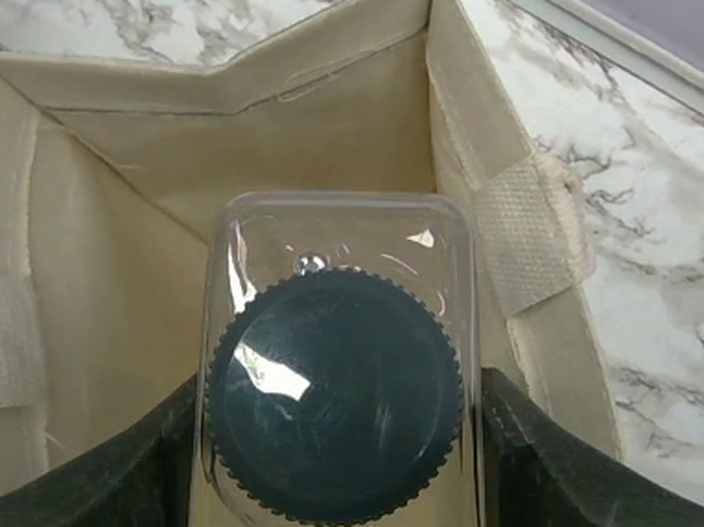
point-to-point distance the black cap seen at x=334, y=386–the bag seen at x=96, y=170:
18.1 cm
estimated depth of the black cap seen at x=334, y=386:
9.6 cm
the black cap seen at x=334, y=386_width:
3.4 cm
